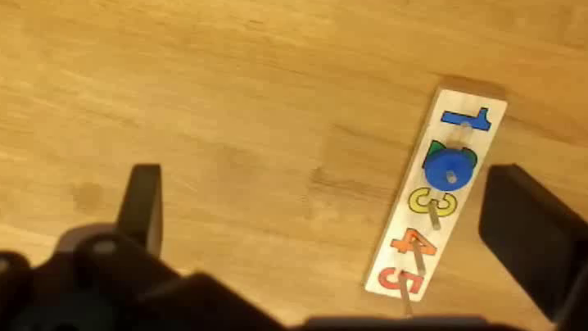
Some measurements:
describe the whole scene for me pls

A long white board with colorful numbers 1 to 5 and upright pegs lies on a wooden surface, with a blue disc on the peg by the 2. Dark gripper parts show at the left, right and bottom edges. The rest of the surface is bare.

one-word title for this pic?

Counting

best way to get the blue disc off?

Grip it by its outer edge and pull it along the peg until it clears the tip.

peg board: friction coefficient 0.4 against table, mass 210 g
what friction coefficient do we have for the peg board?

0.4 against the table

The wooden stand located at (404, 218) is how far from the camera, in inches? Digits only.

22.0

